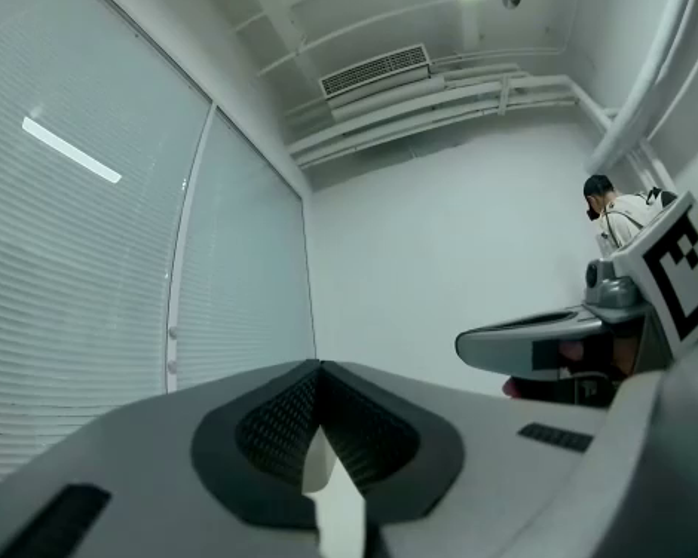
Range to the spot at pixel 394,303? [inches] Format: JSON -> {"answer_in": 58.6}
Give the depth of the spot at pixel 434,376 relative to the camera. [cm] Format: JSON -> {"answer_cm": 130.2}
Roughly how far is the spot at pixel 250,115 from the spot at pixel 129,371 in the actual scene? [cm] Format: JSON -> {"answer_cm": 151.4}
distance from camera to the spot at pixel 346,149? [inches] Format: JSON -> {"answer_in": 72.2}
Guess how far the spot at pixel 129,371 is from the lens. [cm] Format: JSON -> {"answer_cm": 40.6}
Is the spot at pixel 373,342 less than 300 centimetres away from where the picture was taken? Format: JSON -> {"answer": true}
